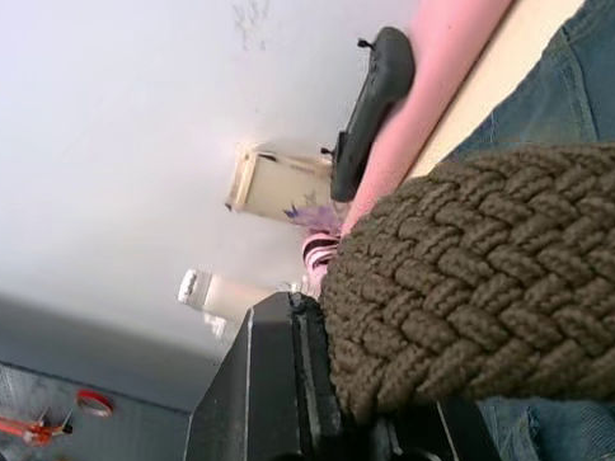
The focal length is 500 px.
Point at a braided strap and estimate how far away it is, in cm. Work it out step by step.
Location: (538, 269)
Endpoints: (509, 152), (518, 396)
Span in pixels = √((518 − 509)² + (396 − 152)²) = 244 px
Actual span ≈ 3.1 cm
Distance from the camera = focal length × actual span ÷ span in pixels = 500 × 3.1 ÷ 244 = 6.4 cm
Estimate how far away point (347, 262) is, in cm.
7.2
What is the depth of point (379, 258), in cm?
6.7
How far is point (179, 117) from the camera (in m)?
0.812
